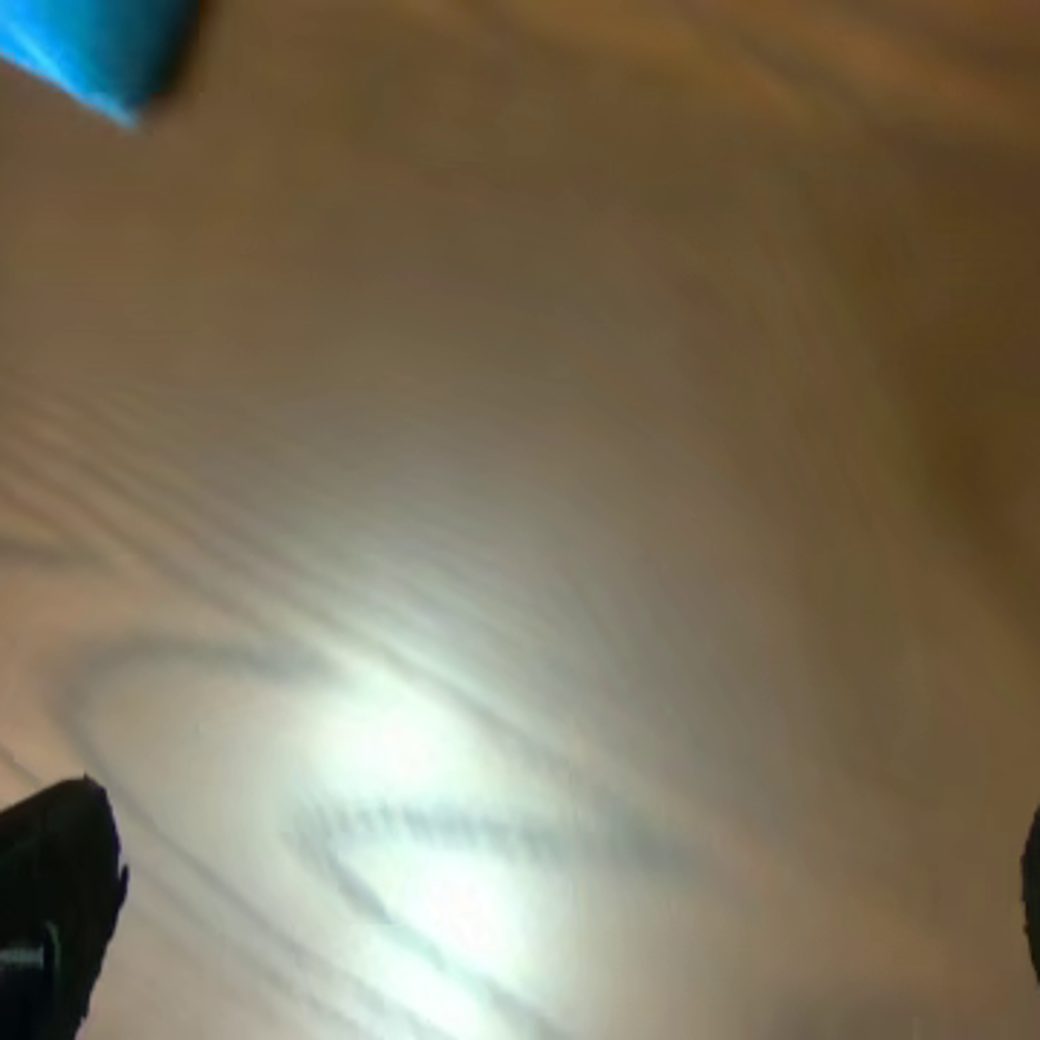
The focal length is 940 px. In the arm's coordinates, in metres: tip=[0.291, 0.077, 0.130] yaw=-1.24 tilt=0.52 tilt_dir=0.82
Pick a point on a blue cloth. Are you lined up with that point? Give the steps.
Blue cloth: at (96, 44)
Spot straight below the gripper: (713, 669)
Gap right in the image ≈ -0.170 m
Gap up in the image ≈ 0.169 m
Image right, in the arm's axes = (cos(yaw), sin(yaw)) = (cos(-1.24), sin(-1.24)) = (0.325, -0.946)
Image up, in the arm's axes = (-sin(yaw), cos(yaw)) = (0.946, 0.325)
Move = gap right * image right + gap up * image up = -0.170 * (0.325, -0.946) + 0.169 * (0.946, 0.325) = (0.105, 0.216) m
Target = tip + move = (0.291, 0.077) + (0.105, 0.216) = (0.396, 0.293) m
Distance to move = sqrt(0.105^2 + 0.216^2) = 0.240 m
Lined up (within 0.02 m)? 0.240 >= 0.02, so no
